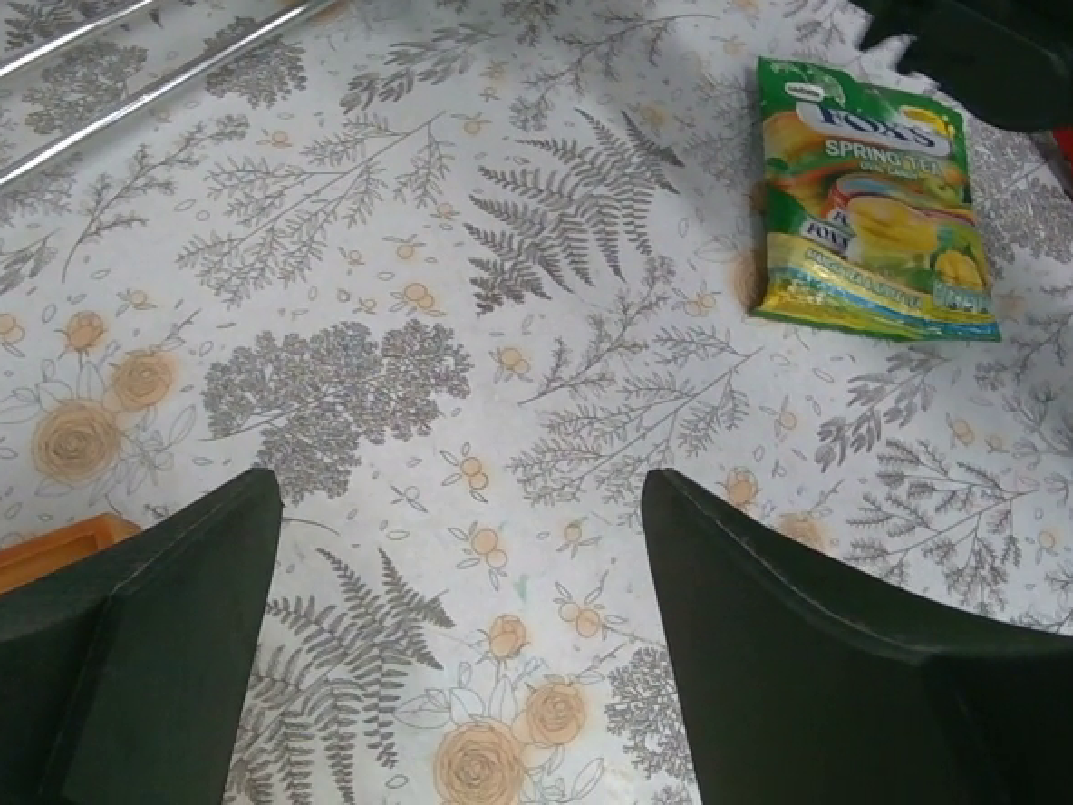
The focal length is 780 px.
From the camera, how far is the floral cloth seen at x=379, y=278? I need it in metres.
0.406 m from the camera.

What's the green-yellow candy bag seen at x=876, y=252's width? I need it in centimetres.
I'd estimate 11.7 cm.

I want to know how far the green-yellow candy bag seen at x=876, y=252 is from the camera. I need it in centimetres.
41.2 cm, roughly.

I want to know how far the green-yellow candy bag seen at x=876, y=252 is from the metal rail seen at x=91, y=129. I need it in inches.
I get 16.2 in.

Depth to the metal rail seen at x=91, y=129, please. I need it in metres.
Roughly 0.390 m from the viewpoint.

